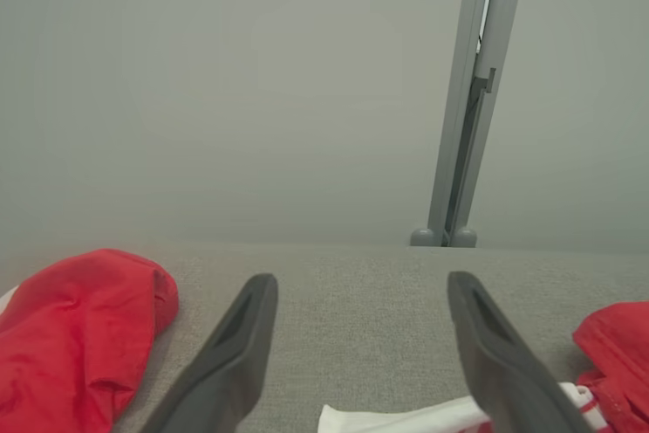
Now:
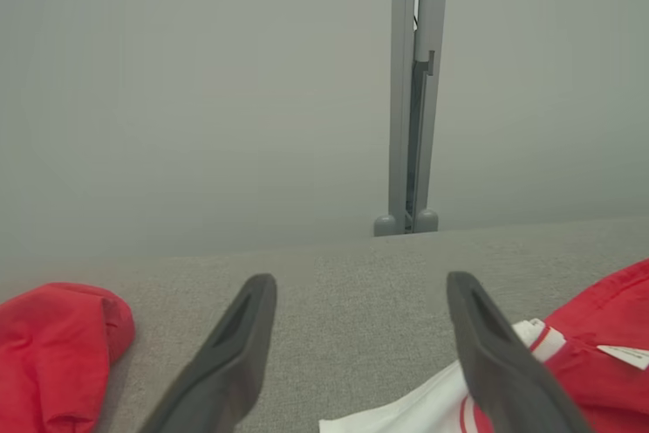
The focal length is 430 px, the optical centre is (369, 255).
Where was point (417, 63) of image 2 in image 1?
[476, 79]
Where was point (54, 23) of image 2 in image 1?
[129, 3]
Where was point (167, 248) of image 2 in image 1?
[205, 235]
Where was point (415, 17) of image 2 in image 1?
[480, 35]
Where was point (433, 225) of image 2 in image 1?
[470, 243]
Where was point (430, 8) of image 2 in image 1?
[496, 26]
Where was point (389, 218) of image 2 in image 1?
[427, 232]
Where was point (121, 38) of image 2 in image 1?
[191, 25]
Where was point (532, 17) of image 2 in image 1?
[598, 46]
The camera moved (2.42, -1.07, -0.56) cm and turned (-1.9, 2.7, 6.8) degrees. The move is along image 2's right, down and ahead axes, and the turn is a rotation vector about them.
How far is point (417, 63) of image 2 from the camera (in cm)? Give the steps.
Same point in image 1: (476, 79)
Lens distortion: small
Corrected for the turn = (476, 79) rotated by (1.9, -2.7, -6.8) degrees = (434, 54)
Shift in x = 434 - 417 = 17 px
Pixels from centre = 434 - 369 = 65 px
Depth = (focal length × move right - pixels from centre × move ahead) / shift = (430 × 2.42 - 65 × (-0.56)) / 17 = (1040.6 - (-36.4)) / 17 = 1077 / 17 = 63.4 cm
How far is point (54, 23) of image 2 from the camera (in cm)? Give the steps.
Same point in image 1: (129, 3)
Lens distortion: too large to triangulate
Estimated depth ≈ 53.6 cm
